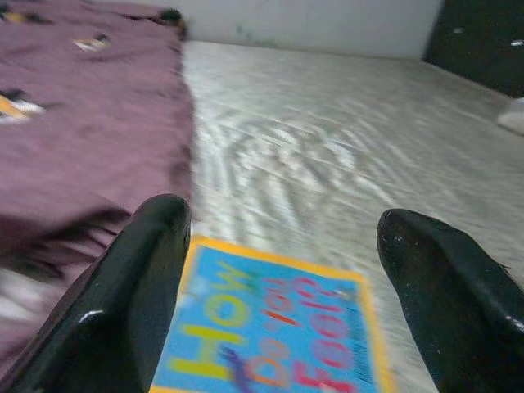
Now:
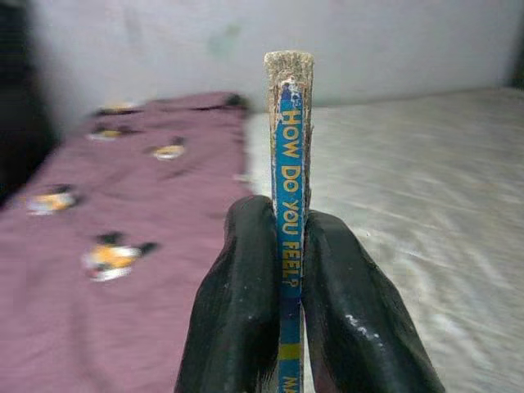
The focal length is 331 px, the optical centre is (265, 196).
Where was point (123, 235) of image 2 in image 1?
[24, 94]
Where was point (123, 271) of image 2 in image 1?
[20, 120]
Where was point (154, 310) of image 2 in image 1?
[59, 146]
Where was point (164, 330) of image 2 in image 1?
[71, 159]
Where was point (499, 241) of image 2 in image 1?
[413, 143]
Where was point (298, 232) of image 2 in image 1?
out of view
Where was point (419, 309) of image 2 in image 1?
[342, 174]
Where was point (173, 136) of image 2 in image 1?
[96, 32]
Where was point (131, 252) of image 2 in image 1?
[32, 107]
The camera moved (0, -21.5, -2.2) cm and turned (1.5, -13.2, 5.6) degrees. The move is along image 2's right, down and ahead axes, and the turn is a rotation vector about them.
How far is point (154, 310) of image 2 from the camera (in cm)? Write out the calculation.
In image 1: (59, 146)
Lens distortion: small
With the camera's turn undone = (59, 146) rotated by (-1.5, 13.2, -5.6) degrees = (150, 174)
Disparity in y = 174 - 310 = -136 px
Pixels from centre = 174 - 196 = -22 px
Depth = (focal length * move down - pixels from centre * move ahead) / disparity = (331 * (-21.5) - (-22) * (-2.2)) / (-136) = (-7116.5 - 48.4) / (-136) = -7164.9 / (-136) = 52.7 cm
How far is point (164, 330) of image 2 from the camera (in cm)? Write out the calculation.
In image 1: (71, 159)
Lens distortion: small
With the camera's turn undone = (71, 159) rotated by (-1.5, 13.2, -5.6) degrees = (161, 185)
Disparity in y = 185 - 330 = -145 px
Pixels from centre = 185 - 196 = -11 px
Depth = (focal length * move down - pixels from centre * move ahead) / disparity = (331 * (-21.5) - (-11) * (-2.2)) / (-145) = (-7116.5 - 24.2) / (-145) = -7140.7 / (-145) = 49.2 cm
